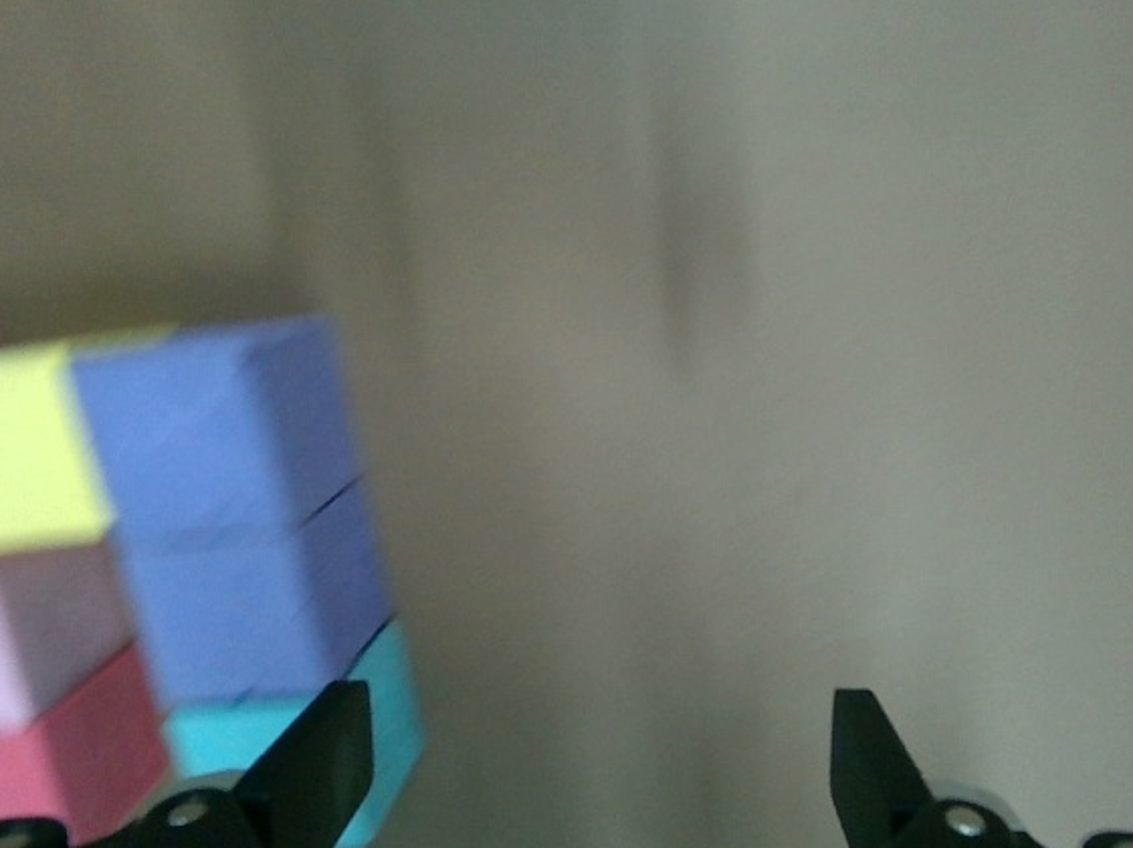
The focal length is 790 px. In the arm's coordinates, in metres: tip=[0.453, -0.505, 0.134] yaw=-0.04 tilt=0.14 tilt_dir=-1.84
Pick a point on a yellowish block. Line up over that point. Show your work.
Yellowish block: pixel (45, 451)
Going straight down, the gripper lands at: (637, 512)
Offset right in the image ≈ -0.185 m
Offset up in the image ≈ 0.040 m
Image right, in the arm's axes = (cos(yaw), sin(yaw)) = (cos(-0.04), sin(-0.04)) = (0.999, -0.040)
Image up, in the arm's axes = (-sin(yaw), cos(yaw)) = (0.040, 0.999)
Move = offset right * image right + offset up * image up = -0.185 * (0.999, -0.040) + 0.040 * (0.040, 0.999) = (-0.183, 0.047) m
Target = tip + move = (0.453, -0.505) + (-0.183, 0.047) = (0.270, -0.458) m
Distance to move = sqrt((-0.183)^2 + 0.047^2) = 0.189 m
Already lined up (within 0.02 m)? 0.189 >= 0.02, so no
